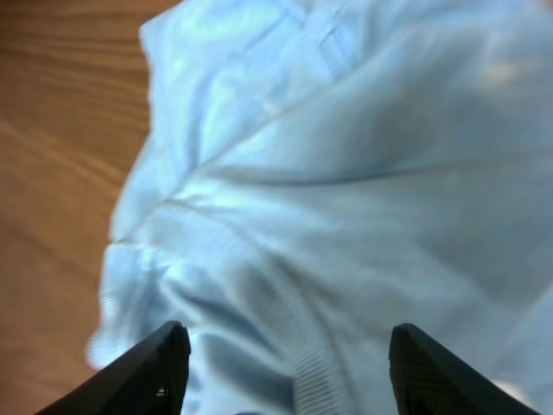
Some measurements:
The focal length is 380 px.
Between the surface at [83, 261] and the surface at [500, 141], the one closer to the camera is the surface at [500, 141].
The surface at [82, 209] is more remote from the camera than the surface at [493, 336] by nine centimetres.
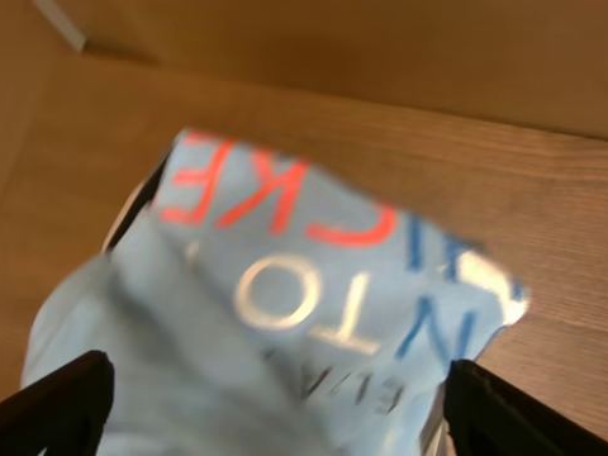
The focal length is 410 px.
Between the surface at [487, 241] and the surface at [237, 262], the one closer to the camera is the surface at [237, 262].
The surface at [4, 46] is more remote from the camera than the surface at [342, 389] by fifteen centimetres.
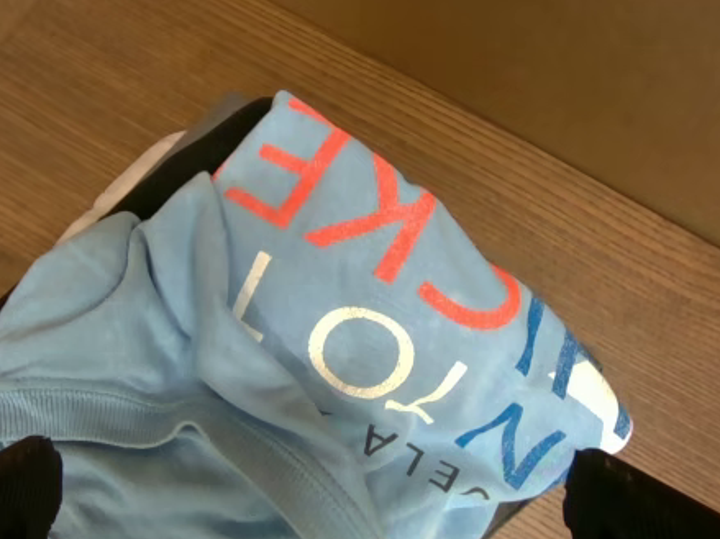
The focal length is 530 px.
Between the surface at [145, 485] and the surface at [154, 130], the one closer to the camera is the surface at [145, 485].
